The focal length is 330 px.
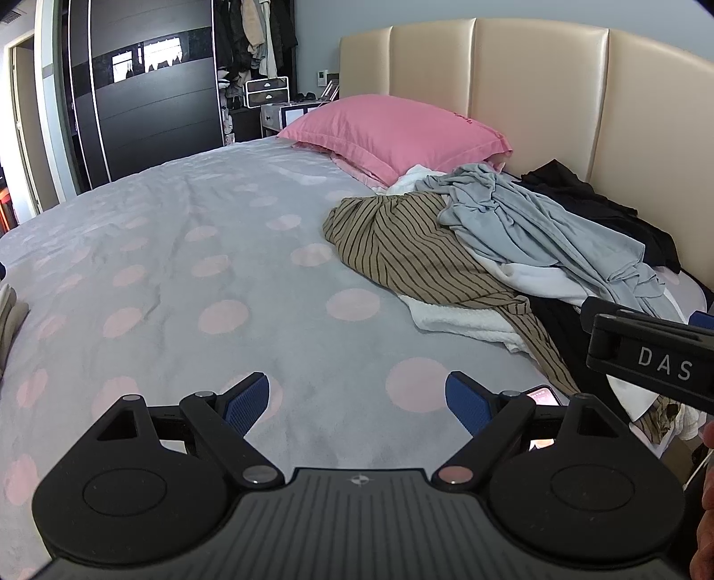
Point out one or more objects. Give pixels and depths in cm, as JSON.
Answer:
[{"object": "dark wardrobe", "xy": [147, 89], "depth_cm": 159.1}, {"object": "grey bedspread", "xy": [201, 250], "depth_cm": 57.1}, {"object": "light blue-grey garment", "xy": [535, 232], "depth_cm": 40.4}, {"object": "brown striped garment", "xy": [415, 254], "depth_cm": 45.3}, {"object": "pink pillow", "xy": [396, 130], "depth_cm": 84.6}]

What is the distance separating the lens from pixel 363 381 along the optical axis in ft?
1.110

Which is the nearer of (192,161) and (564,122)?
(564,122)

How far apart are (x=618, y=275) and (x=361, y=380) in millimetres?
332

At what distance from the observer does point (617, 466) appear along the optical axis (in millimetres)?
50

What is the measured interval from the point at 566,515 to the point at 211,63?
2.604 metres

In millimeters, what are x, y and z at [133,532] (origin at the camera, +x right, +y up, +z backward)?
(-39, -41, -37)

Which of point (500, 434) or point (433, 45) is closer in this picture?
point (500, 434)

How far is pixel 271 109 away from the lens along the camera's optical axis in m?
1.718

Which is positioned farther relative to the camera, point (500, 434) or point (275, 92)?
point (275, 92)

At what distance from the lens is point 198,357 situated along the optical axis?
0.359 metres

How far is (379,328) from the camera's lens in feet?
1.314

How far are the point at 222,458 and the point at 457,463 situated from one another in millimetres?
52

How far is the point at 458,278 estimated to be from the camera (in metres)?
0.423

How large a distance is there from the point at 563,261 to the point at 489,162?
0.714 metres

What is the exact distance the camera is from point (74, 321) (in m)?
0.404

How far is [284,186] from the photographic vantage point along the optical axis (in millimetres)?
842

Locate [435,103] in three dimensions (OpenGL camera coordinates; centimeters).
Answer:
(28.7, 71.9, -106.2)
